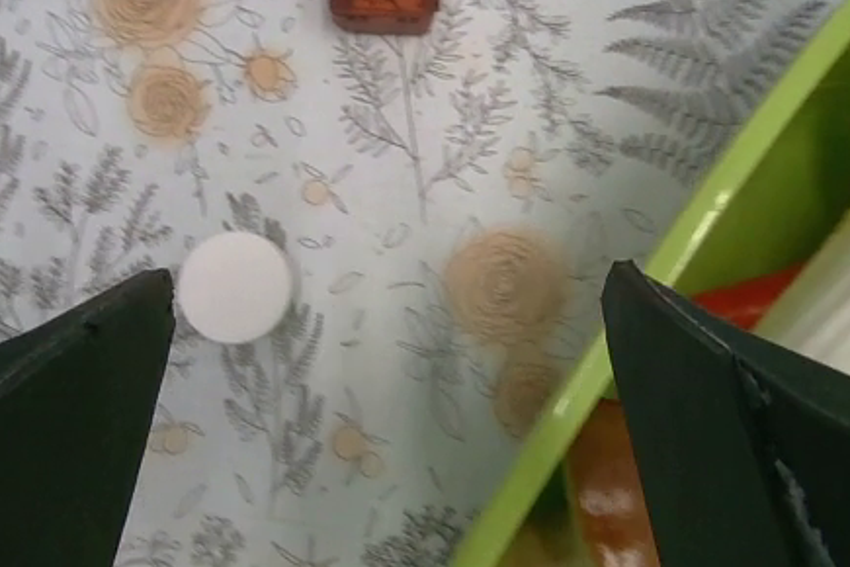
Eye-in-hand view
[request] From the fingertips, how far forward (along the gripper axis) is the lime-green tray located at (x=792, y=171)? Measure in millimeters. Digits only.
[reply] 105
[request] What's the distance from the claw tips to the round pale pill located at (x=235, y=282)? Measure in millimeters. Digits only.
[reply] 126
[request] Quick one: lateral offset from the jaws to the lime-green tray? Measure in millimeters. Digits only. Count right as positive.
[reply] 147
